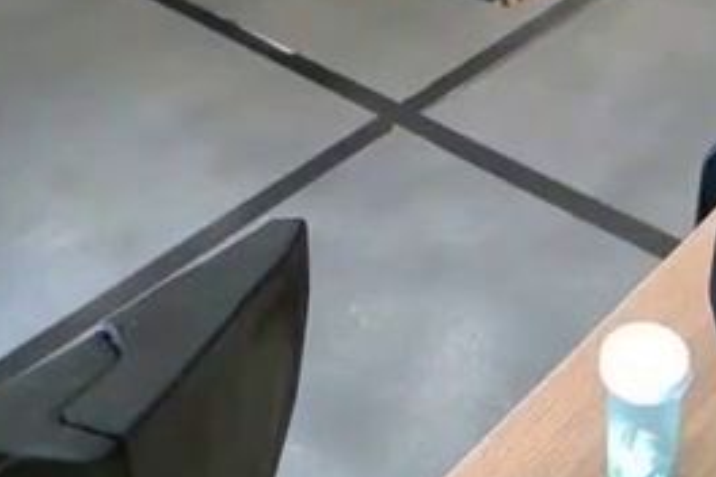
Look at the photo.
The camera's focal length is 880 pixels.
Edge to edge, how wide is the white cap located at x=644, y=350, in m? ~0.026 meters
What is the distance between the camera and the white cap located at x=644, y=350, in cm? ~27.6 centimeters
